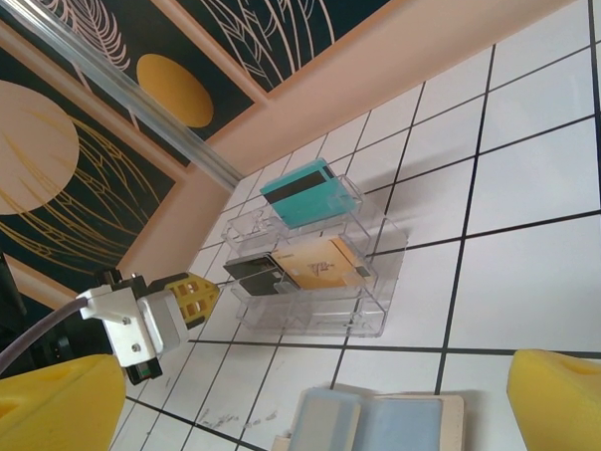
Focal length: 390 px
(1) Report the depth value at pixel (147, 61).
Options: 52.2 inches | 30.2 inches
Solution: 30.2 inches
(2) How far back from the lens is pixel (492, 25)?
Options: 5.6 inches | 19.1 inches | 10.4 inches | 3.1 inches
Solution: 19.1 inches
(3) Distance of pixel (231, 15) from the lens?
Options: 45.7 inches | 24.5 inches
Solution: 24.5 inches
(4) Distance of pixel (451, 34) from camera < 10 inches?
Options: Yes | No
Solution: No
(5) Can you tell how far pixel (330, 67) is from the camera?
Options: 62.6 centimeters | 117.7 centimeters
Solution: 62.6 centimeters
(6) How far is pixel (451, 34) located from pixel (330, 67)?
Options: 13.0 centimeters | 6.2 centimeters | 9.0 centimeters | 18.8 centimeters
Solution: 18.8 centimeters
